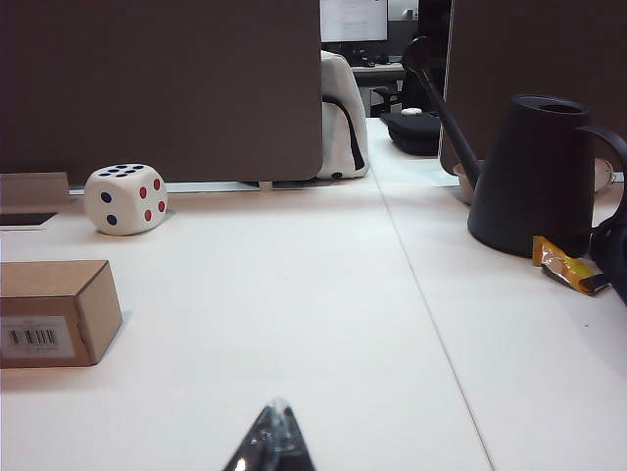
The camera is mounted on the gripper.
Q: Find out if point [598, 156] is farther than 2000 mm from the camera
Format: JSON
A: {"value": false}
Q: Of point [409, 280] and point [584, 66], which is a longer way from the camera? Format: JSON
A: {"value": "point [584, 66]"}
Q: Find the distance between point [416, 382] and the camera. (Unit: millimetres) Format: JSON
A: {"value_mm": 346}
